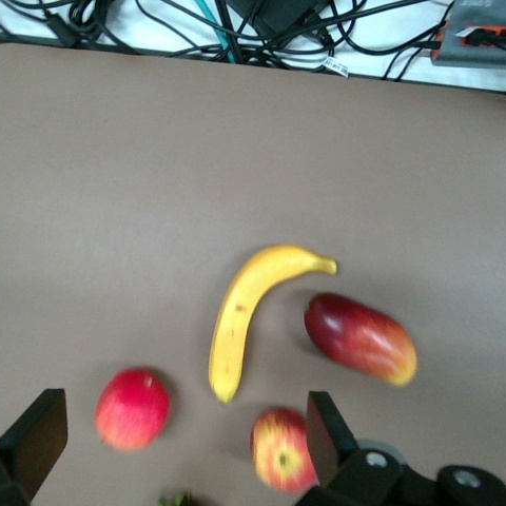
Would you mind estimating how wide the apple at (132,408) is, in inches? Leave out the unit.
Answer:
2.8
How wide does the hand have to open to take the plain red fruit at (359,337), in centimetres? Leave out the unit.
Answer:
6.3
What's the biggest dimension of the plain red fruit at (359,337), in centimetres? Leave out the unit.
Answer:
11.8
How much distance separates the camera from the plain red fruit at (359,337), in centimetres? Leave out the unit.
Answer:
39.2
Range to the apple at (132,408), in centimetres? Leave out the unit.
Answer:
40.6
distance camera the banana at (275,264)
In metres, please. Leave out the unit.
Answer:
0.423
